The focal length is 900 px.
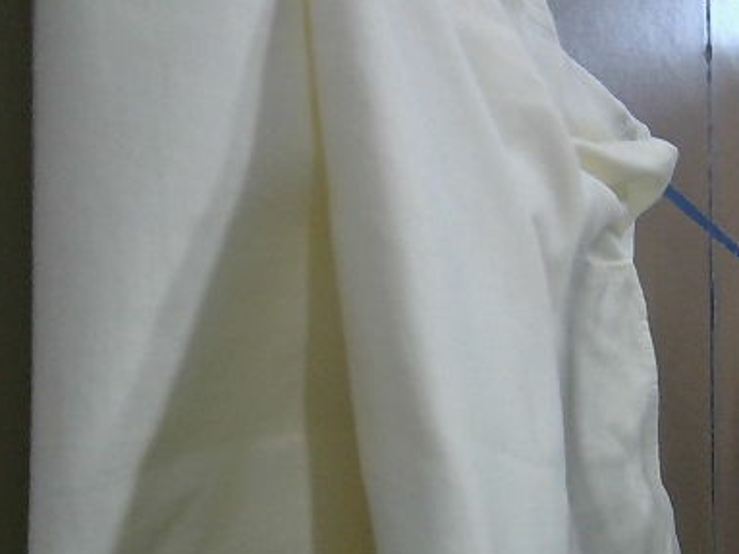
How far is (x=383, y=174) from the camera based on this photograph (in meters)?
0.159

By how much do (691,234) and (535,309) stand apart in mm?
442

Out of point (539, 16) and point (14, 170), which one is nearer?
point (14, 170)

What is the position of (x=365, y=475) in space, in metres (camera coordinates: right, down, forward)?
(-0.001, 0.035, 0.154)

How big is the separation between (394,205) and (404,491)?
0.050 m

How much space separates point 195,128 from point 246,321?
0.035 m

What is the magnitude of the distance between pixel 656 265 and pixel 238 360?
0.401 m

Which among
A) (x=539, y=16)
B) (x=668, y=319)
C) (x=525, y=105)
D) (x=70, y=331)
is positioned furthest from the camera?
(x=668, y=319)

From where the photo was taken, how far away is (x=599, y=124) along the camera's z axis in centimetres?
35.4

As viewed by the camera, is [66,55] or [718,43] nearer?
[66,55]

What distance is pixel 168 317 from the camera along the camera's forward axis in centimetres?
15.0

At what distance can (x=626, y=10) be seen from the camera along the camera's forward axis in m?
0.480

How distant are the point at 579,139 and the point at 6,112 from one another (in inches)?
9.19

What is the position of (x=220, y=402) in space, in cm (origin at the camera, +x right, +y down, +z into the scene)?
(-2.7, 2.3, 16.0)

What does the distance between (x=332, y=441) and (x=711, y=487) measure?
1.767ft

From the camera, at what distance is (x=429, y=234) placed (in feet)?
0.534

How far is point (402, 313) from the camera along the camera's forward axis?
0.155 metres

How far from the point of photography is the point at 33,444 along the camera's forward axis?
138 mm

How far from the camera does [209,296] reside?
0.157 m

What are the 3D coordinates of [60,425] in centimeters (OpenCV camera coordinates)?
(-4.7, 2.3, 13.7)

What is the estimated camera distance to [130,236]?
14.6 centimetres

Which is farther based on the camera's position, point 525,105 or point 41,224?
point 525,105

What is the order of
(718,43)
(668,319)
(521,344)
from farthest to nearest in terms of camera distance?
(718,43), (668,319), (521,344)
